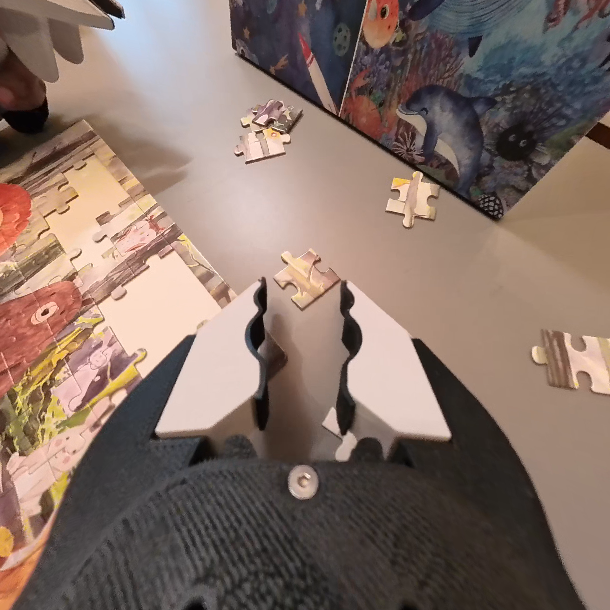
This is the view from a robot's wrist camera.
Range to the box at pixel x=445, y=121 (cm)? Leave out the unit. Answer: 16.6
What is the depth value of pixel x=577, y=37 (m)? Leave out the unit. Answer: 0.115
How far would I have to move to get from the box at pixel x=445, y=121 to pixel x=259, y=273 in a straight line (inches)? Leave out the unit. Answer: 6.2
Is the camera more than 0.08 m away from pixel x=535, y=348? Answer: Yep.
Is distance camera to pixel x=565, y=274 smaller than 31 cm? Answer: Yep.
